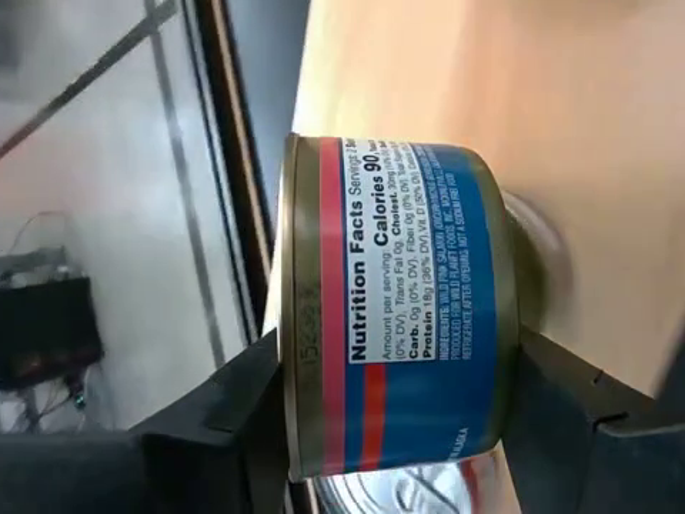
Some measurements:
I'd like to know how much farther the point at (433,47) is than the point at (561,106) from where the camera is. Approx. 29mm.
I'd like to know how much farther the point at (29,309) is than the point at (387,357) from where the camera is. Approx. 2304mm.
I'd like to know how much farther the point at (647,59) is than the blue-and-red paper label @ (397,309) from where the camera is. Approx. 75mm.
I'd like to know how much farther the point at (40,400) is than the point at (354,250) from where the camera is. Approx. 2594mm.
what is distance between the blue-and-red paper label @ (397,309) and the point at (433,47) Approx. 162mm.
